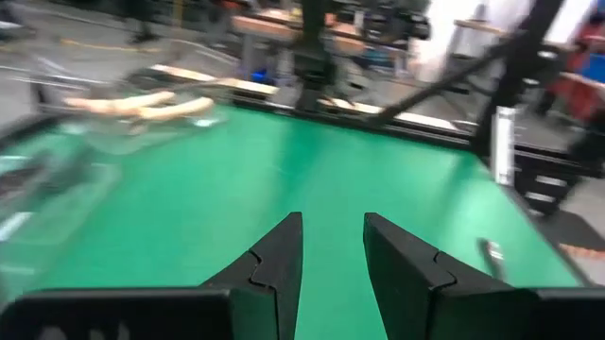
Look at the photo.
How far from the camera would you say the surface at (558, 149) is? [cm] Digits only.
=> 68.3
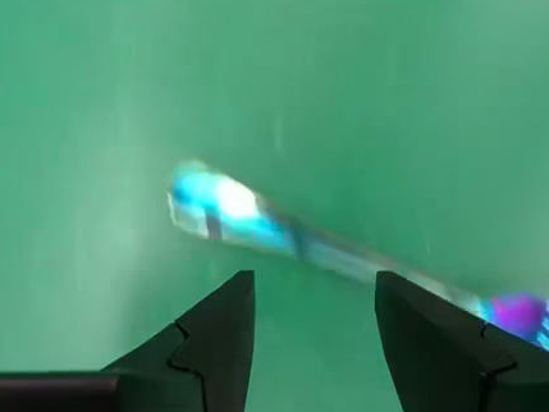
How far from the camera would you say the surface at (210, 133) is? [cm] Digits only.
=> 17.3
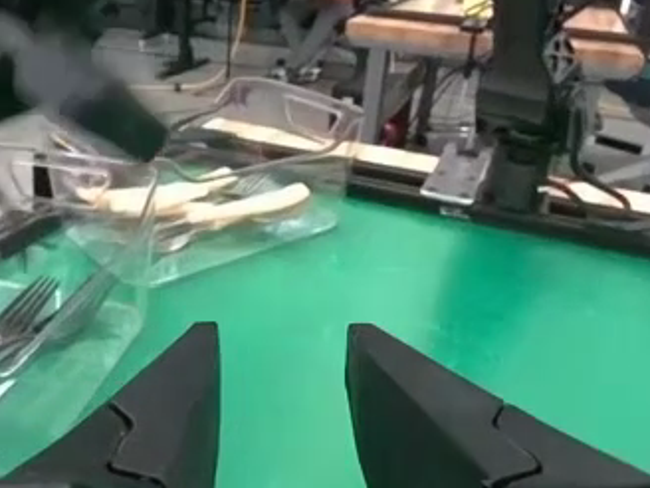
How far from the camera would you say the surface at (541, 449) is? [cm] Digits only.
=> 6.8
